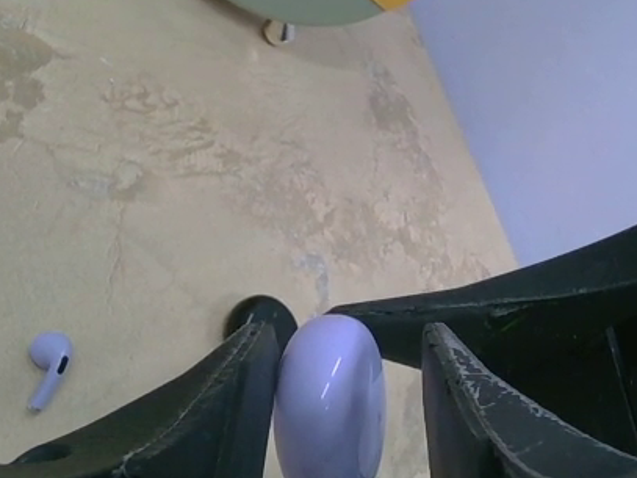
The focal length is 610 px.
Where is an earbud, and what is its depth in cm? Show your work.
Pixel: (50, 348)
Edges: (50, 333), (50, 398)
Size in the image = 398 − 333 = 65 px
Physical size ≈ 2.8 cm
Distance from the camera = focal length × physical size / size in the image = 610 × 2.8 / 65 = 26.3 cm
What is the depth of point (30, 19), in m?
0.321
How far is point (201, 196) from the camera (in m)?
0.371
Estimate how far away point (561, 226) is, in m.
0.703
